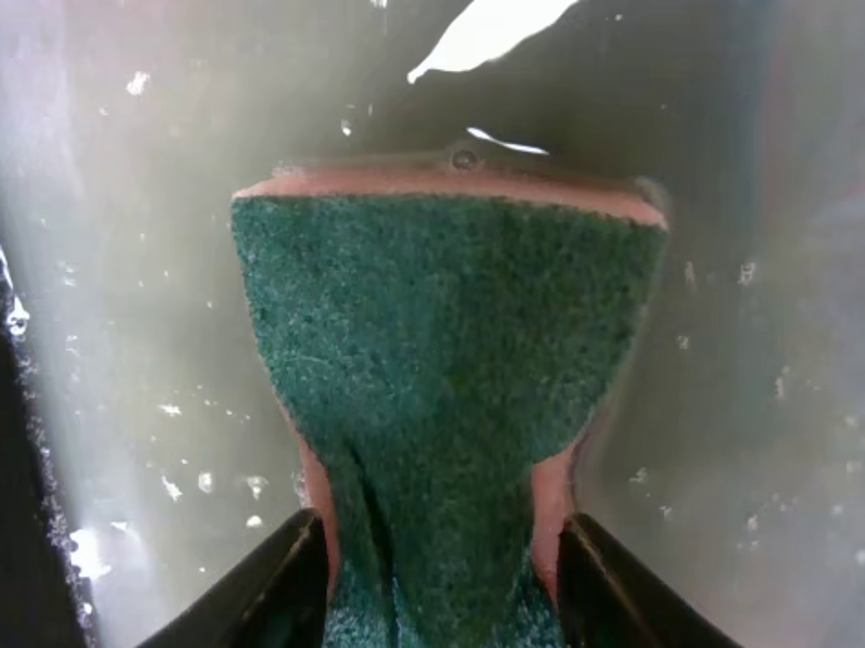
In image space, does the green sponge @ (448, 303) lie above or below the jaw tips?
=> above
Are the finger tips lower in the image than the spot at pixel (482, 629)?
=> no
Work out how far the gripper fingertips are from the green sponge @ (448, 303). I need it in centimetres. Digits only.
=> 4.2
